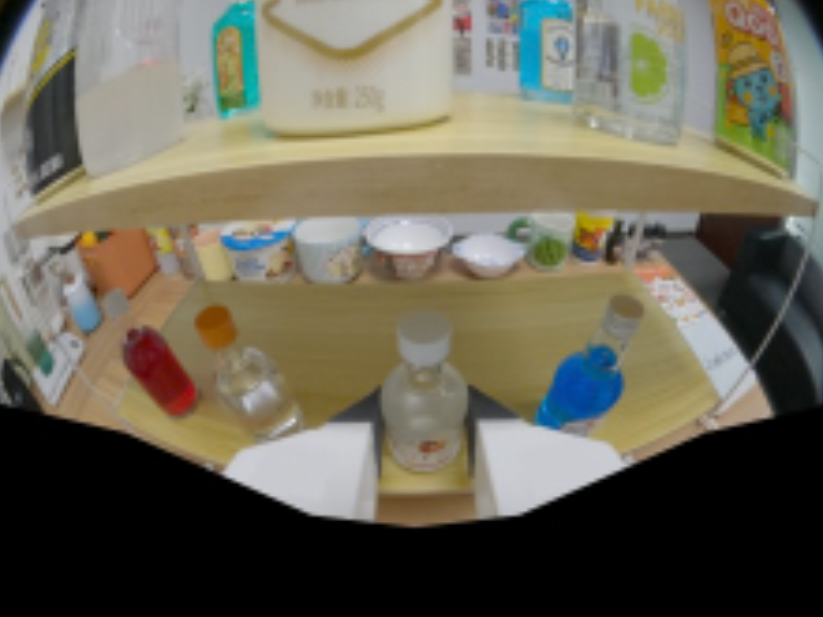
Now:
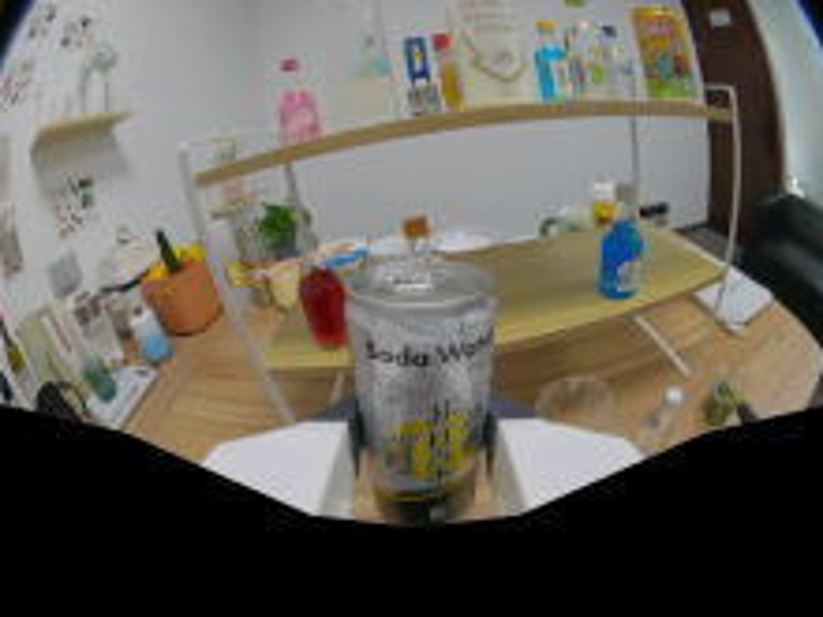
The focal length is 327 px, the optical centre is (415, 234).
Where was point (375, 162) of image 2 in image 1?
hidden
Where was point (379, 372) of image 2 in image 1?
moved
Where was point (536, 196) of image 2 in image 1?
hidden
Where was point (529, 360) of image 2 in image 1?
hidden
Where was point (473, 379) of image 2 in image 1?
moved
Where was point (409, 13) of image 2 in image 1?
out of view
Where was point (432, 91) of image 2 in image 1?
hidden
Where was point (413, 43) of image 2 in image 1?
out of view
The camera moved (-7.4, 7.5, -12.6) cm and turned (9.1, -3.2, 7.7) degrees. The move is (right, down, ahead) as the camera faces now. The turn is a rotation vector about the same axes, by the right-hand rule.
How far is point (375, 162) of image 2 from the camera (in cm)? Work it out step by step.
Same point in image 1: hidden, so can't triangulate
Depth ≈ 199.2 cm
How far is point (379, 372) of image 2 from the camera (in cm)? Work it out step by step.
Same point in image 1: it moved, so can't triangulate
Depth ≈ 9.8 cm
